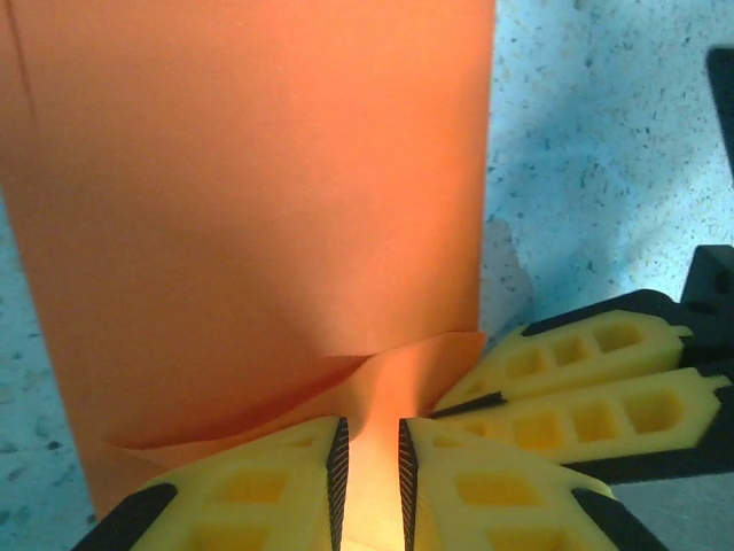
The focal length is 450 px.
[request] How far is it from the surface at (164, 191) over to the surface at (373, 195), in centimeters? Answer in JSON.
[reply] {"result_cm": 4.3}
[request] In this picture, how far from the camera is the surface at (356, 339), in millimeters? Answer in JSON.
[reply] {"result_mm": 102}
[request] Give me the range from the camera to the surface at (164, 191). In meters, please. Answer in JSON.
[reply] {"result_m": 0.073}
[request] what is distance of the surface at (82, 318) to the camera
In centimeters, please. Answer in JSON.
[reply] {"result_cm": 6.9}
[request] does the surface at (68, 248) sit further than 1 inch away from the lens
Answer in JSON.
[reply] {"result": true}
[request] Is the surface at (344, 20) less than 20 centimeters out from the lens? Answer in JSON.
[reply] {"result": true}
